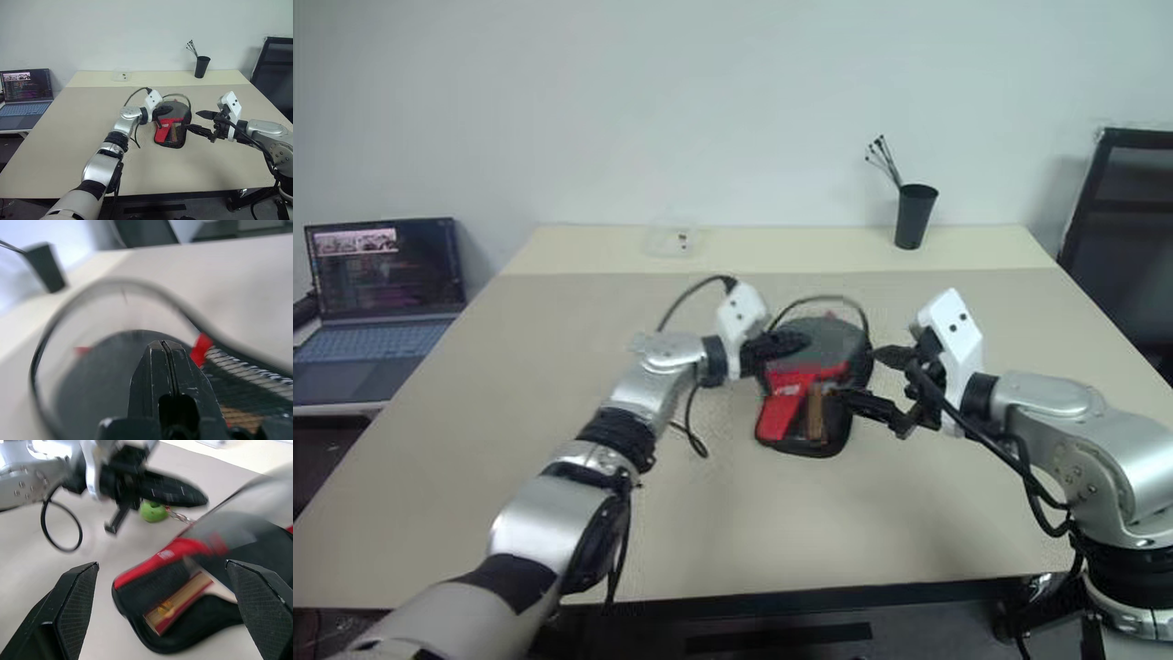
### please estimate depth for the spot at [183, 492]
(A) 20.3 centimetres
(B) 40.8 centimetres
(A) 20.3 centimetres

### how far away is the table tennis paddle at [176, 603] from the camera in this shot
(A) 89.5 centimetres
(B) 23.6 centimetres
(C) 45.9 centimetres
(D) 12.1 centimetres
(B) 23.6 centimetres

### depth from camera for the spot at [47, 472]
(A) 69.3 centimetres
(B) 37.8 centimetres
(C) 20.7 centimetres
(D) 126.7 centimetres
(C) 20.7 centimetres

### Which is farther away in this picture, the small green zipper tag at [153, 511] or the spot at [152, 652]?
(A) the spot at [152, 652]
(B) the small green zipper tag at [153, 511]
(B) the small green zipper tag at [153, 511]

